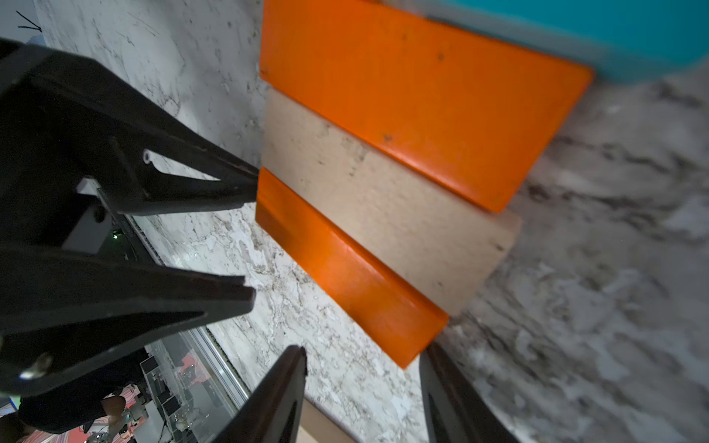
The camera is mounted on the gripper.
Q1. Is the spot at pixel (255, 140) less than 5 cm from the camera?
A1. no

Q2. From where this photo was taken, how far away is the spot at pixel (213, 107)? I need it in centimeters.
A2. 13.7 cm

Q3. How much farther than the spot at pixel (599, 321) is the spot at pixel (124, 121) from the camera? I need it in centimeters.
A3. 2.1 cm

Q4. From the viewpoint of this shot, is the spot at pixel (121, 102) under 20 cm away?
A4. yes

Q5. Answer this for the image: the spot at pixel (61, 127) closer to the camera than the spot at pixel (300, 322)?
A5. yes

